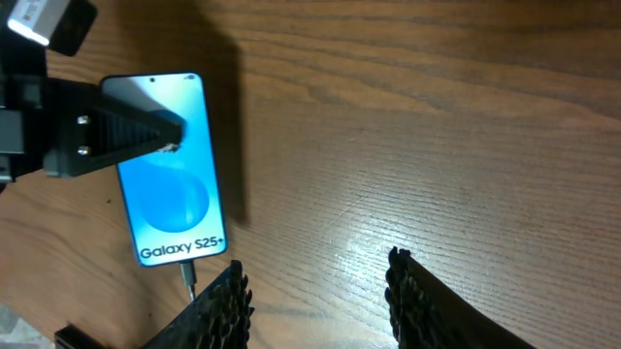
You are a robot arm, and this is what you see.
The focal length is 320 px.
Query: My fingers vs the phone: how far apart, left to right?
Result: 11.2 cm left.
Query: Tell me how much farther the gripper must advance to line up with the phone.
Result: Approximately 15.5 cm.
